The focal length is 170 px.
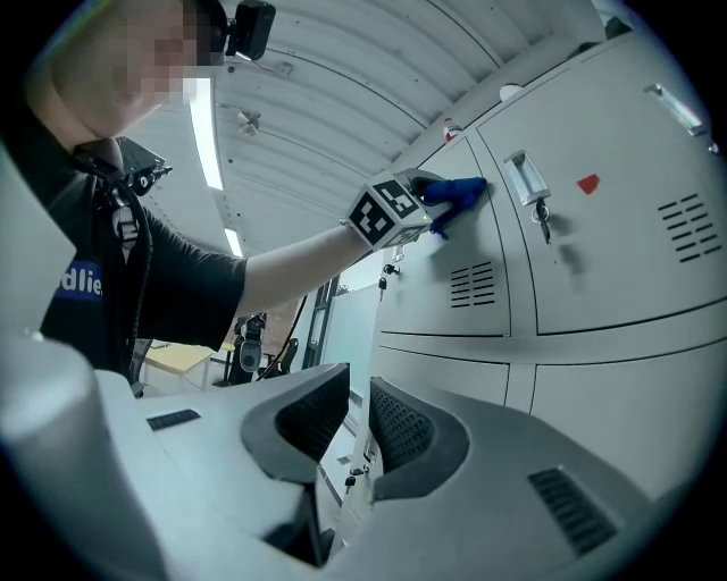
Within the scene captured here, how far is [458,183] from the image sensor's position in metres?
0.235

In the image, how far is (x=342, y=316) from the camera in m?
2.641

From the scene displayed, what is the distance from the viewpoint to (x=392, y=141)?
46.25 inches

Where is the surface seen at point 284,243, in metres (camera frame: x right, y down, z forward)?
(-1.503, -0.821, 3.076)

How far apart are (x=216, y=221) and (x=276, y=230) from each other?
1.051 meters

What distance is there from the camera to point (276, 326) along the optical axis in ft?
12.349

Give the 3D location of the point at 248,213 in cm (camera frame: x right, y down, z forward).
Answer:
(-177.9, -112.3, 226.2)

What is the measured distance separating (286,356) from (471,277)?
11.584ft

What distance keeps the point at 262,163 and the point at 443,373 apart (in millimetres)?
2207

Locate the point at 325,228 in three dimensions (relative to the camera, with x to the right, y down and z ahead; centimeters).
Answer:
(-57.6, -88.3, 252.6)

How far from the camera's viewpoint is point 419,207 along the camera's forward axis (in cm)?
20.5

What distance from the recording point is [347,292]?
9.140ft

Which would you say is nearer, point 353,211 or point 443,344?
point 353,211

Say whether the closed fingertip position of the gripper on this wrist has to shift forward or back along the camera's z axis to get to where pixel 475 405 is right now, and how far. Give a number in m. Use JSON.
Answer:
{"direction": "back", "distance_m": 0.050}

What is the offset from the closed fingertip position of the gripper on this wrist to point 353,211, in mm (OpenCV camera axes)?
(-5, -148, 103)

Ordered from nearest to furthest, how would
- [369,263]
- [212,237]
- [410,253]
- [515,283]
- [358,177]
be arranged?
[515,283], [410,253], [358,177], [369,263], [212,237]

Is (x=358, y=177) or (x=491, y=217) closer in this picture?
(x=491, y=217)

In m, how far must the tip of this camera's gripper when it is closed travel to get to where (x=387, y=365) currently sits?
0.252

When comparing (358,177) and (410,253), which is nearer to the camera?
(410,253)

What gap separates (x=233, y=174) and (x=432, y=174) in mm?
2368

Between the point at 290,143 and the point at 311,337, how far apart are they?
3.351 m

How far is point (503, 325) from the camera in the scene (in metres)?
0.170

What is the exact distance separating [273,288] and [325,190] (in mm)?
1916

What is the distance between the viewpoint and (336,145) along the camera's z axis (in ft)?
4.163

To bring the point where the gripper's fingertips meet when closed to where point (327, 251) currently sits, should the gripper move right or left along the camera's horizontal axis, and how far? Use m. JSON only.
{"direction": "left", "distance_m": 0.049}

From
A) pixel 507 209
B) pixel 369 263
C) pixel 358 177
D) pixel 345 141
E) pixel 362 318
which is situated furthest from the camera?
pixel 369 263

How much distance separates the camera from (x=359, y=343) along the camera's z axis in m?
2.023
